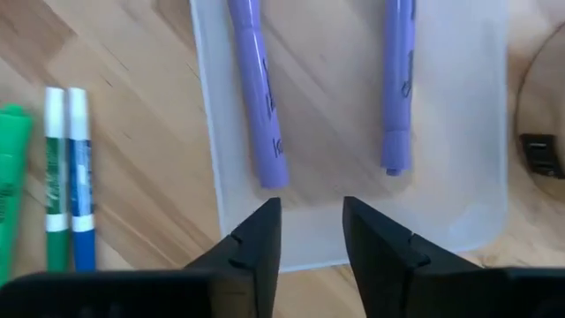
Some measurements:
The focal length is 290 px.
How much must you move, and which ways, to put your fingers on the blue pen @ (x=79, y=142)? Reply in plain English.

Approximately 5 inches to the left, 0 inches up and 3 inches forward.

From the camera's perspective on the wrist, up or down to point at the green marker @ (x=14, y=118)? Answer in a sentence.

Camera frame says up.

Horizontal alignment with the green marker @ (x=14, y=118) requires moving which way, left or right? Tell me briefly.

Left, that's it.

State whether the purple marker @ (x=269, y=157) appears left or right of the gripper. Tell me briefly.

From what I can see, left.

